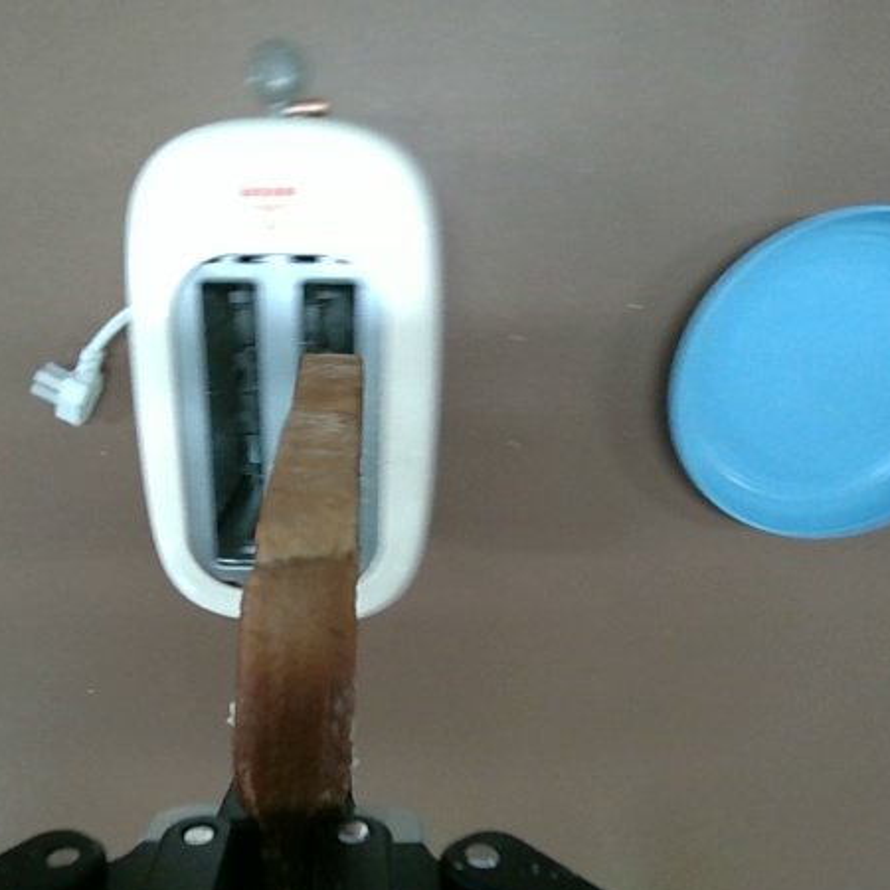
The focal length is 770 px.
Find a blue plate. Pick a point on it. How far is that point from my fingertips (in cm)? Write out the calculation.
Where the fingertips would meet: at (296, 772), depth: about 16.4 cm
Blue plate: at (819, 394), depth: about 46.9 cm
Forward = object depth - fingertip depth = 46.9 - 16.4 = 30.5 cm
Right of the fingertips: about 30.3 cm
Down from the fingertips: about -11.7 cm
Straight-line distance = sqrt(forward^2 + right^2 + down^2) = sqrt(30.5^2 + 30.3^2 + (-11.7)^2) = 44.6 cm
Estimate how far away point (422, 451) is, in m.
0.336
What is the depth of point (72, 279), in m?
0.472
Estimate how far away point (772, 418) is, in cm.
47.5
